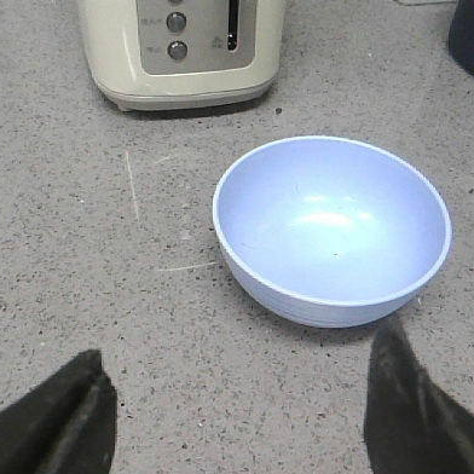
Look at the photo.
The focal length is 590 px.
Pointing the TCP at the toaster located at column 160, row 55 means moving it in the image up.
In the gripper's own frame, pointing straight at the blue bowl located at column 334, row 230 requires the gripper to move down.
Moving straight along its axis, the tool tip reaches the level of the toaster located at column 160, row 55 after 13.8 in.
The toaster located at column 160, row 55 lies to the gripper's left.
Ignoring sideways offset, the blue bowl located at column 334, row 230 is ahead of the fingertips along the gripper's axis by 10.8 in.
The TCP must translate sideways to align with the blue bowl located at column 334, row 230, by 2.2 in to the right.
